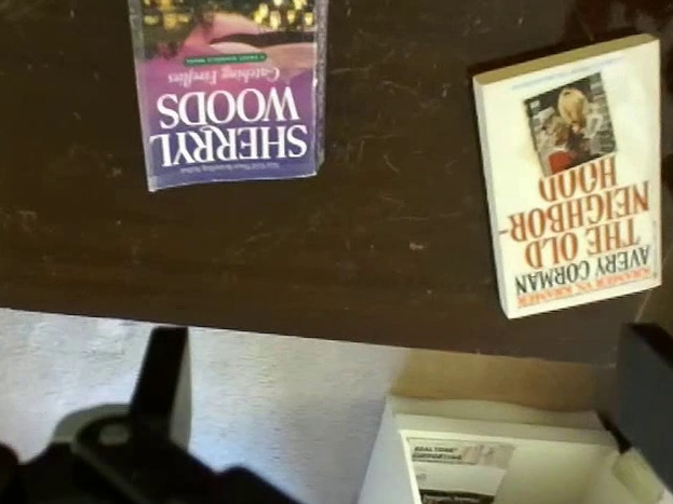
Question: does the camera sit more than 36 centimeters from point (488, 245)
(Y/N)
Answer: Y.

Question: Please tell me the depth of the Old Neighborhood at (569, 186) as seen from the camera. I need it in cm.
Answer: Approximately 53.1 centimeters.

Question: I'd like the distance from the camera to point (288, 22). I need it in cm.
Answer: Approximately 44.5 centimeters.

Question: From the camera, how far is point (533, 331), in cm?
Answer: Approximately 61.0 centimeters.

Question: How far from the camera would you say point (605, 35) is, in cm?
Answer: Approximately 49.5 centimeters.

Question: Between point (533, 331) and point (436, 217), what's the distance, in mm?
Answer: Approximately 129 millimeters.

